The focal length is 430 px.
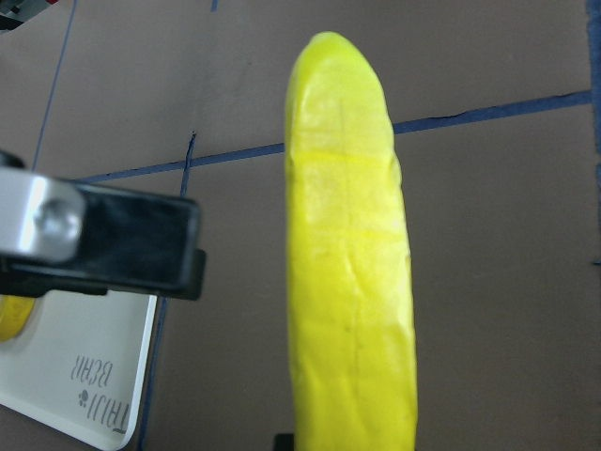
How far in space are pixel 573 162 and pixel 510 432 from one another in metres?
0.18

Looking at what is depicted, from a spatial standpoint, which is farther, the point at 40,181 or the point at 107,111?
the point at 107,111

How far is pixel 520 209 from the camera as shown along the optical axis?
29.6 cm

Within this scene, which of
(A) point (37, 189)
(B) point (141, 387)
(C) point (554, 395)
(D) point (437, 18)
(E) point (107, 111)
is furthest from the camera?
(E) point (107, 111)

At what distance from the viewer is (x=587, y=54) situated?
29.5 cm

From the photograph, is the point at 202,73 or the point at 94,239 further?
the point at 202,73

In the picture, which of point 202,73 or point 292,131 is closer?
point 292,131

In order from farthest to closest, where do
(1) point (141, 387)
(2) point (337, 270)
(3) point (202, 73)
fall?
(3) point (202, 73) → (1) point (141, 387) → (2) point (337, 270)

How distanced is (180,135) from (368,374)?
466mm

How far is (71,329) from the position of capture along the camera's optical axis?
56.3 centimetres

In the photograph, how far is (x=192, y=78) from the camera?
1.783ft

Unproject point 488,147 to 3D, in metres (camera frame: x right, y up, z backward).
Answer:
(0.137, 0.056, -0.318)

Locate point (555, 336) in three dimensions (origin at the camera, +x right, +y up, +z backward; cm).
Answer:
(15.7, -7.0, -26.8)

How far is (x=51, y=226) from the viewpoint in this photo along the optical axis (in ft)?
0.34

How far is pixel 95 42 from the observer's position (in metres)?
0.72

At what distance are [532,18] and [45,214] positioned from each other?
0.35 metres

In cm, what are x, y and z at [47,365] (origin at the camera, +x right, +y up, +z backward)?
(-33.6, -18.8, -57.3)

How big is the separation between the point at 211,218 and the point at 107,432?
261 mm

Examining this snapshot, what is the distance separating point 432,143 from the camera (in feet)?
1.12

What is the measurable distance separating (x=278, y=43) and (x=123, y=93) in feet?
0.93

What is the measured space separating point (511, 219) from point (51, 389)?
572 millimetres

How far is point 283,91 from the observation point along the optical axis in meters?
0.45

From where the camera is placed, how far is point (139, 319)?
49.1 centimetres
